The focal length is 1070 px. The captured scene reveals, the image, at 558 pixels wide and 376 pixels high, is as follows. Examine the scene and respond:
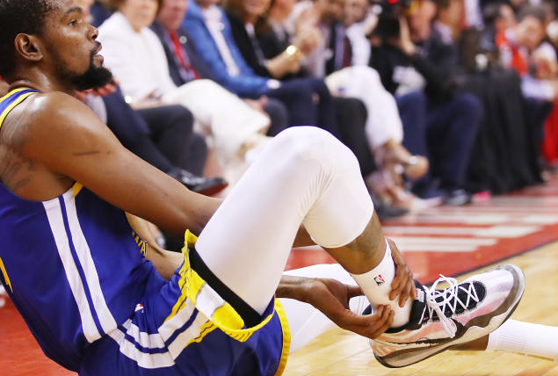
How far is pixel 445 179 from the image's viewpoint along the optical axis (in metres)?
7.17

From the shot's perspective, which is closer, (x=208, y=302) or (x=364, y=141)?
(x=208, y=302)

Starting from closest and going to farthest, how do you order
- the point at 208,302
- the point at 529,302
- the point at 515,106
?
the point at 208,302
the point at 529,302
the point at 515,106

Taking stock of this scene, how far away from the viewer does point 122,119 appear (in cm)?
452

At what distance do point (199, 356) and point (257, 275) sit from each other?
26cm

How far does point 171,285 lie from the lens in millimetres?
2278

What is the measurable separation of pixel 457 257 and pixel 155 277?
2.47m

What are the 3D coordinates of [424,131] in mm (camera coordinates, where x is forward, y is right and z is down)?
(7092, 969, -376)

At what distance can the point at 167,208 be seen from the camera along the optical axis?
2.22m

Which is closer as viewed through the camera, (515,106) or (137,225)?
(137,225)

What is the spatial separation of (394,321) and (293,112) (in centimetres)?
362

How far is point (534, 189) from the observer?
25.8 ft

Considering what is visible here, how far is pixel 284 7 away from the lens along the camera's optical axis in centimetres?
651

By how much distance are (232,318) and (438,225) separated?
384 centimetres

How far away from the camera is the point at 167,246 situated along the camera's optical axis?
4.72 meters

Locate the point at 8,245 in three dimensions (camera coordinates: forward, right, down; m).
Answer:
(2.26, -0.57, 0.12)

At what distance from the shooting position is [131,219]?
2.45 metres

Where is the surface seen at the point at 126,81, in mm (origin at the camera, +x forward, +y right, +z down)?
(5074, -721, -506)

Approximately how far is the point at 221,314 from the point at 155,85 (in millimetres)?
3126

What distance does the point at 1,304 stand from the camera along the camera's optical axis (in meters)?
3.91

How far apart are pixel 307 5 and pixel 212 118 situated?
182 centimetres

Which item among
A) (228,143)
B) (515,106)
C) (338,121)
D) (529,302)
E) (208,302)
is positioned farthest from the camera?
(515,106)

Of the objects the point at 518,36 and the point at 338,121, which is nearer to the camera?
the point at 338,121
